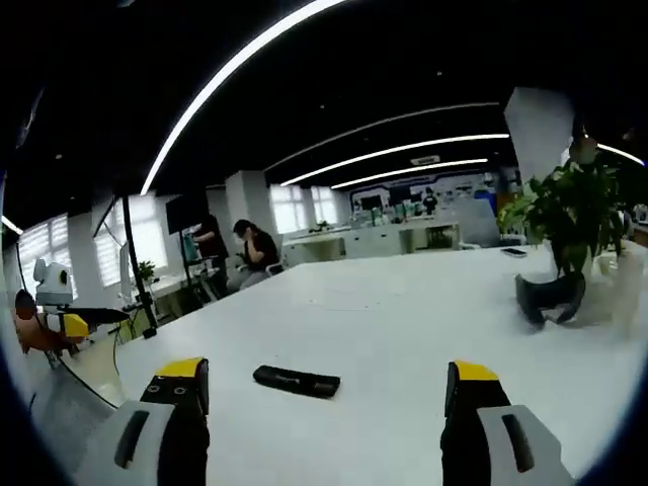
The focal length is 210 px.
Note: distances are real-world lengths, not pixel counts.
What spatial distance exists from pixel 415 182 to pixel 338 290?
443.4 cm

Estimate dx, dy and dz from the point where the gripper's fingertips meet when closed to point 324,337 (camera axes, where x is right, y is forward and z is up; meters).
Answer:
(-0.014, 0.306, -0.113)

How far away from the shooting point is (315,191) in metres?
4.774

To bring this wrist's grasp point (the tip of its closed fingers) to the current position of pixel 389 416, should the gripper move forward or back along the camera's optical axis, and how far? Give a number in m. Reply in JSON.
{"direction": "forward", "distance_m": 0.073}

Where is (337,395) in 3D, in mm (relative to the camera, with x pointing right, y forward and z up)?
(17, 260, -195)

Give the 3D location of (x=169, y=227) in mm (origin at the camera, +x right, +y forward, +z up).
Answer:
(-1563, 1713, 316)

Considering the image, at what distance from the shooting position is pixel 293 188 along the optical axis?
4.558 m

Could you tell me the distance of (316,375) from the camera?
299mm

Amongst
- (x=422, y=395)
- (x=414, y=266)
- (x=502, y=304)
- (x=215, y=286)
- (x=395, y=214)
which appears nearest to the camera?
(x=422, y=395)

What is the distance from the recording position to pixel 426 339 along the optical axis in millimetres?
337

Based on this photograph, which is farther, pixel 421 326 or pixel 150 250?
pixel 150 250

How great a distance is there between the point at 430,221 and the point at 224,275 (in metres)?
2.449

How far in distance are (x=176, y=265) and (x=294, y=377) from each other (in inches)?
150.78

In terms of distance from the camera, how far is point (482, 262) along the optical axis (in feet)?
2.092

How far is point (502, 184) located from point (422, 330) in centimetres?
457.2

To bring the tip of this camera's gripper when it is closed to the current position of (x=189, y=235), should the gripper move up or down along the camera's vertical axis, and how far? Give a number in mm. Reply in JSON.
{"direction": "up", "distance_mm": 276}

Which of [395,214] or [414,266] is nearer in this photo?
[414,266]

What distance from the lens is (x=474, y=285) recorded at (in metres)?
0.489

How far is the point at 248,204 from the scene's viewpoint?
3.293 metres

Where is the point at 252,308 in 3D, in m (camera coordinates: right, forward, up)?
(-0.251, 0.693, -0.171)

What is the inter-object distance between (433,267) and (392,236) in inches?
67.33

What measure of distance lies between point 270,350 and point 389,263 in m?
0.671

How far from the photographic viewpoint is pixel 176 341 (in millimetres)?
483

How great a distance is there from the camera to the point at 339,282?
2.622ft

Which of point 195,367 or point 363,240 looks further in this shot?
point 363,240

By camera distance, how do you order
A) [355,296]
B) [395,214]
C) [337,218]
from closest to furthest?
[355,296], [395,214], [337,218]

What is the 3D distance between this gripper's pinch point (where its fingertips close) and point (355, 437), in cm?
16.1
